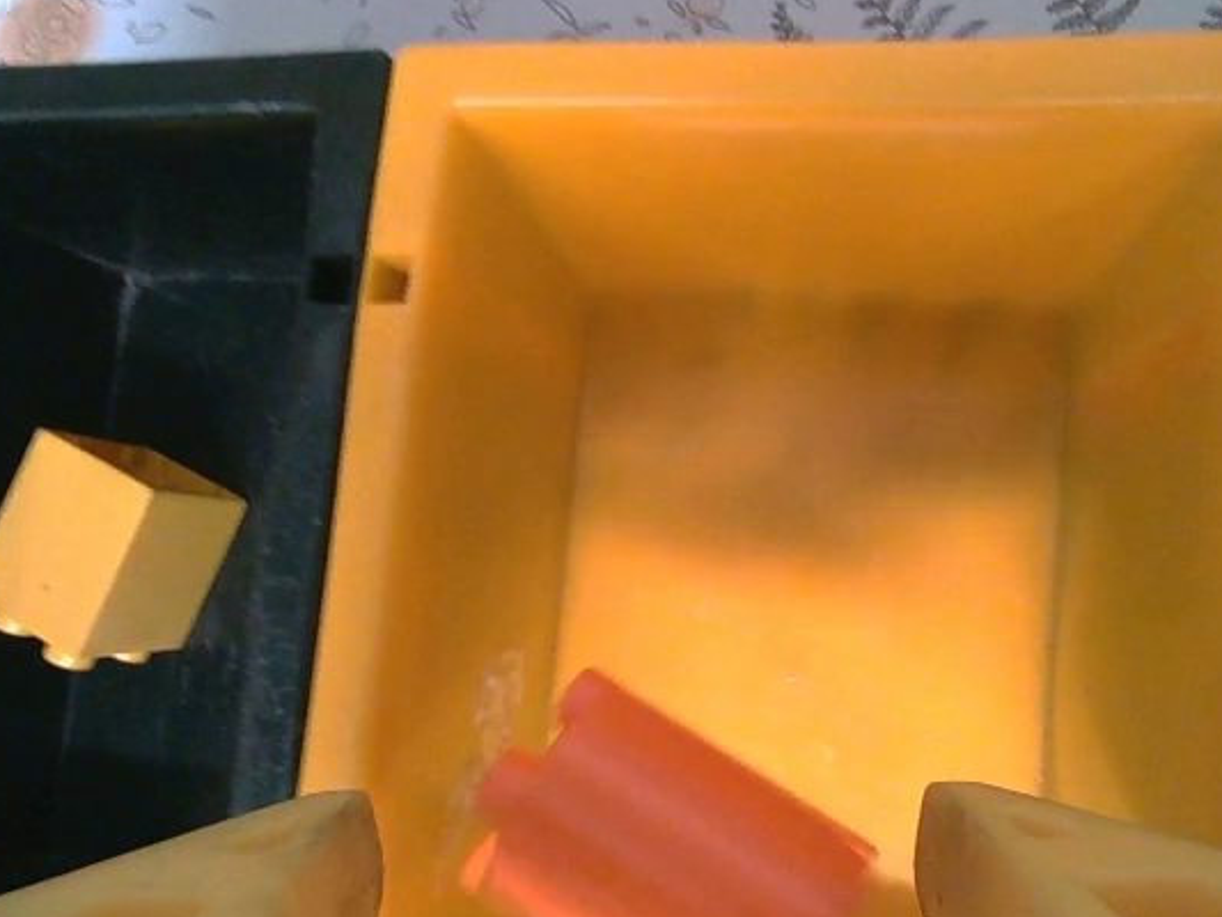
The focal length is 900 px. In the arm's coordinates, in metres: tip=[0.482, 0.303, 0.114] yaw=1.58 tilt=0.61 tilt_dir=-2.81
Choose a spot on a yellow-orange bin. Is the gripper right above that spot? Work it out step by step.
Yellow-orange bin: pixel (815, 72)
Going straight down, the gripper lands at: (740, 723)
Gap right in the picture ≈ 0.021 m
Gap up in the picture ≈ 0.090 m
Picture right, in the arm's axes = (cos(yaw), sin(yaw)) = (cos(1.58), sin(1.58)) = (-0.009, 1.000)
Picture up, in the arm's axes = (-sin(yaw), cos(yaw)) = (-1.000, -0.009)
Move = gap right × picture right + gap up × picture up = 0.021 × (-0.009, 1.000) + 0.090 × (-1.000, -0.009) = (-0.090, 0.020) m
New position = tip + move = (0.482, 0.303) + (-0.090, 0.020) = (0.392, 0.323) m
Length of the move = √((-0.090)² + 0.020²) = 0.092 m
Lined up (within 0.02 m)? 0.092 ≥ 0.02, so no
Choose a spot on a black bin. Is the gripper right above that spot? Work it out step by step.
Black bin: pixel (173, 214)
Going straight down, the gripper lands at: (740, 723)
Gap right in the picture ≈ -0.102 m
Gap up in the picture ≈ 0.101 m
Picture right, in the arm's axes = (cos(yaw), sin(yaw)) = (cos(1.58), sin(1.58)) = (-0.009, 1.000)
Picture up, in the arm's axes = (-sin(yaw), cos(yaw)) = (-1.000, -0.009)
Move = gap right × picture right + gap up × picture up = -0.102 × (-0.009, 1.000) + 0.101 × (-1.000, -0.009) = (-0.100, -0.103) m
New position = tip + move = (0.482, 0.303) + (-0.100, -0.103) = (0.382, 0.200) m
Length of the move = √((-0.100)² + (-0.103)²) = 0.144 m
Lined up (within 0.02 m)? 0.144 ≥ 0.02, so no
